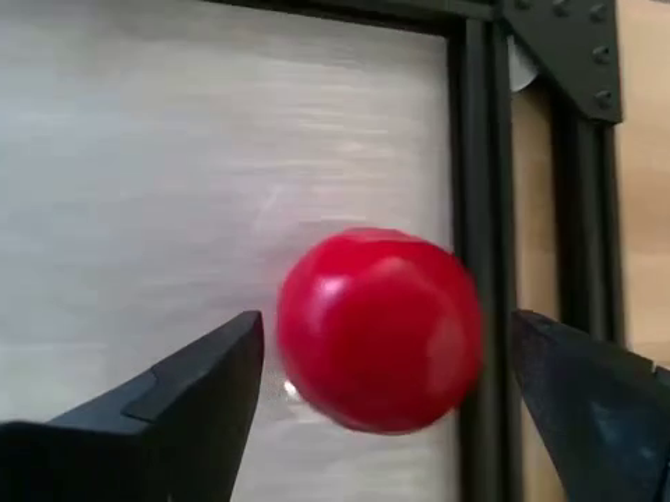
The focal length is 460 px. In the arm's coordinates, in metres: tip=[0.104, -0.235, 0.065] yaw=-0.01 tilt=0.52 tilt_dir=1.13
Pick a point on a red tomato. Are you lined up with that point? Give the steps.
Red tomato: at (380, 331)
Where the gripper would land: (369, 325)
Offset right in the picture: about 0.003 m
Offset up in the picture: about -0.001 m
Picture right, in the arm's axes = (cos(yaw), sin(yaw)) = (cos(-0.01), sin(-0.01)) = (1.000, -0.010)
Picture up, in the arm's axes = (-sin(yaw), cos(yaw)) = (0.010, 1.000)
Move = offset right * picture right + offset up * picture up = 0.003 * (1.000, -0.010) + (-0.001) * (0.010, 1.000) = (0.003, -0.001) m
Target = tip + move = (0.104, -0.235) + (0.003, -0.001) = (0.107, -0.236) m
Distance to move = sqrt(0.003^2 + (-0.001)^2) = 0.003 m
Lined up (within 0.02 m)? 0.003 < 0.02, so yes
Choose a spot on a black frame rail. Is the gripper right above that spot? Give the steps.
Black frame rail: at (479, 209)
Where the gripper would land: (369, 325)
Offset right in the picture: about 0.062 m
Offset up in the picture: about 0.046 m
Picture right, in the arm's axes = (cos(yaw), sin(yaw)) = (cos(-0.01), sin(-0.01)) = (1.000, -0.010)
Picture up, in the arm's axes = (-sin(yaw), cos(yaw)) = (0.010, 1.000)
Move = offset right * picture right + offset up * picture up = 0.062 * (1.000, -0.010) + 0.046 * (0.010, 1.000) = (0.062, 0.045) m
Target = tip + move = (0.104, -0.235) + (0.062, 0.045) = (0.166, -0.190) m
Distance to move = sqrt(0.062^2 + 0.045^2) = 0.077 m
Lined up (within 0.02 m)? 0.077 >= 0.02, so no
